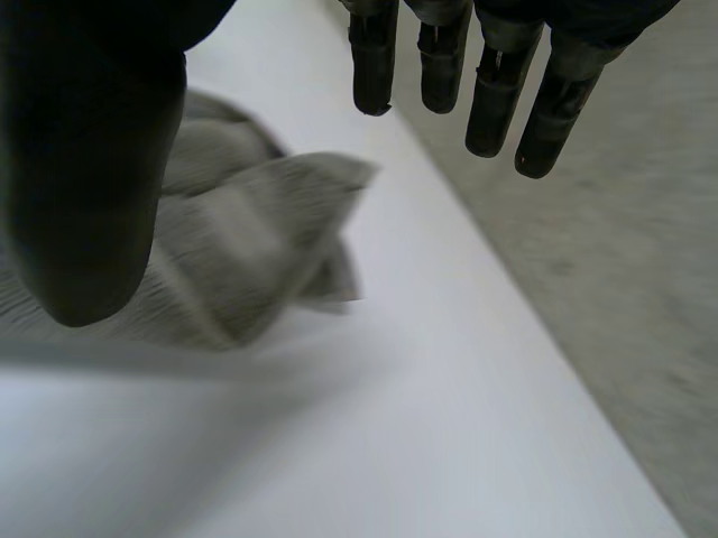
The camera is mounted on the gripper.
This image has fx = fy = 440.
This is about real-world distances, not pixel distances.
The segment joining pixel <468, 432> and pixel <405, 386> has a length of 9 cm.
The straight-line distance between pixel <267, 414> and pixel <595, 462> is 44 cm.
In this image, the depth of pixel <595, 462> is roughly 55 cm.
Pixel <267, 414> appears at a camera distance of 36 cm.
